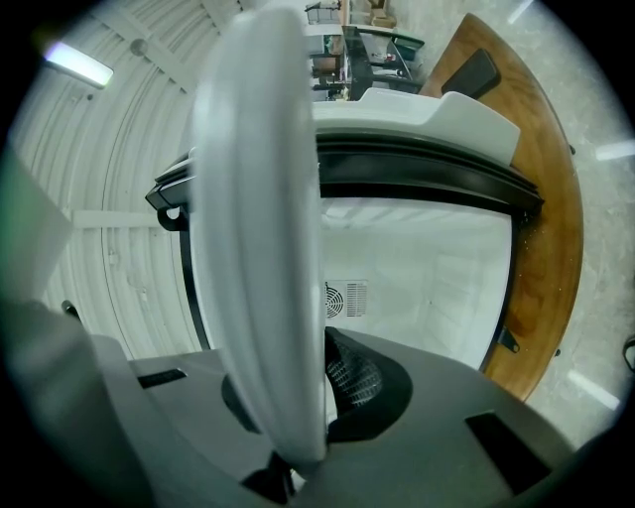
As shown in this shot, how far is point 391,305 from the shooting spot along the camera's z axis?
0.343 m

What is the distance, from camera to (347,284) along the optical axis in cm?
34.5

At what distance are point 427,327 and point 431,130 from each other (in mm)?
400

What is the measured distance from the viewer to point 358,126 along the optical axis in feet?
0.297

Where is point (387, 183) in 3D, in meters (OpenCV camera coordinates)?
(0.051, -0.053, 0.101)

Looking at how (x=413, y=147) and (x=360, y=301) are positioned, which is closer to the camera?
(x=413, y=147)

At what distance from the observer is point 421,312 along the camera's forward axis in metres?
0.328

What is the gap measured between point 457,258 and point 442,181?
0.221 meters

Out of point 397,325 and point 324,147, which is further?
point 397,325

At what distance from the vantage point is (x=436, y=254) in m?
0.293

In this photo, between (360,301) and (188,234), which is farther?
(360,301)

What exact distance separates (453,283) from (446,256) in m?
0.058

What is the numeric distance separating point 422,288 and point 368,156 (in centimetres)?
36.3

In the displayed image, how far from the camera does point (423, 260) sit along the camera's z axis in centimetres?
32.2

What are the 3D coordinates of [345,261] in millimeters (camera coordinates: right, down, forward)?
(61, 20, 340)

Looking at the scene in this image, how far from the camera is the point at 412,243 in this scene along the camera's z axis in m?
0.321

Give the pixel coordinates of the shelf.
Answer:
(263, 247)

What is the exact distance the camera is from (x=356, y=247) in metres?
0.335
